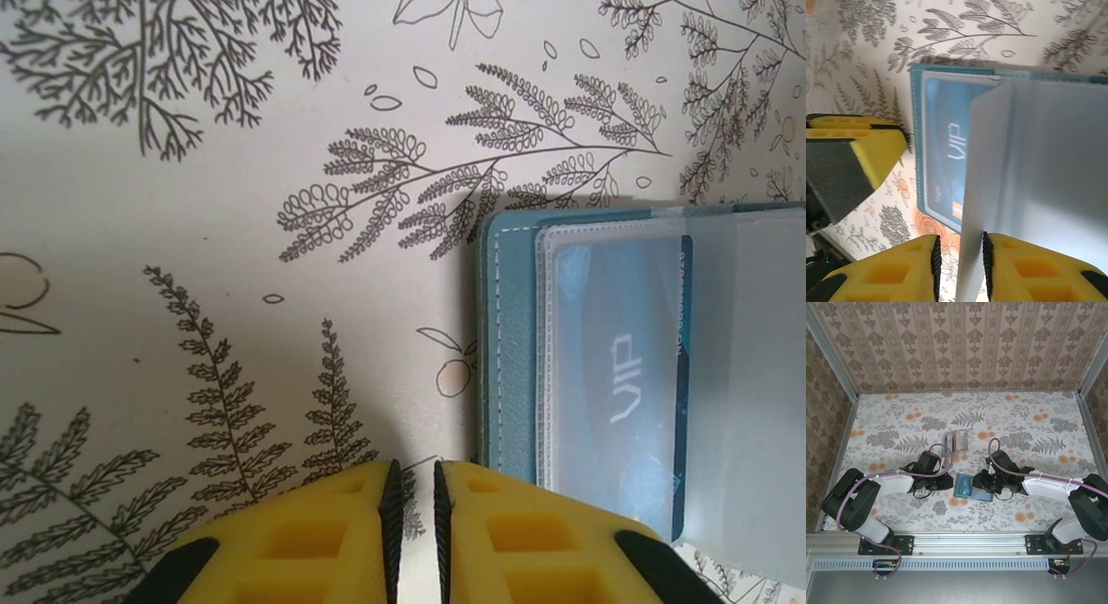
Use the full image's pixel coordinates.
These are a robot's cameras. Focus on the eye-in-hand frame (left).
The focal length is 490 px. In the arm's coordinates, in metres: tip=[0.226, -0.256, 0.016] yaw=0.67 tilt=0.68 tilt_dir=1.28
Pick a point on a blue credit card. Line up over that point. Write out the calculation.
Blue credit card: pixel (617, 378)
Going straight down, the gripper lands at: (407, 476)
Error right in the image ~ 0.050 m
Error up in the image ~ 0.015 m
Image right, in the arm's axes = (cos(yaw), sin(yaw)) = (cos(0.67), sin(0.67)) = (0.784, 0.621)
Image up, in the arm's axes = (-sin(yaw), cos(yaw)) = (-0.621, 0.784)
Move = error right * image right + error up * image up = 0.050 * (0.784, 0.621) + 0.015 * (-0.621, 0.784) = (0.030, 0.043) m
Target = tip + move = (0.226, -0.256) + (0.030, 0.043) = (0.256, -0.213) m
Length of the move = sqrt(0.030**2 + 0.043**2) = 0.052 m
Lined up before the move (within 0.02 m)? 0.052 >= 0.02, so no
